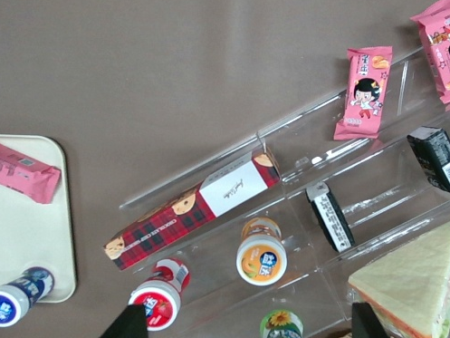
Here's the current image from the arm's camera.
Question: In this image, is the red cookie box at <195, 206> less than 50 cm from the tips of the fingers? Reply YES or NO.
Answer: YES.

